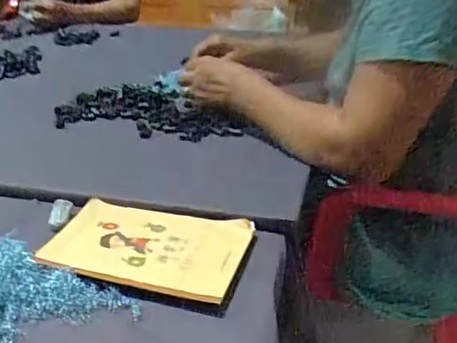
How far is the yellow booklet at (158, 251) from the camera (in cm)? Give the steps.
Edge pixels: (55, 234), (240, 265)
True size ~ 20.4 cm
Apparent size = sqrt((240 - 55)**2 + (265 - 234)**2) = 188 px
Focal length ~ 550 px
Distance from the camera = focal length * true size / apparent size = 550 * 20.4 / 188 = 59.7 cm
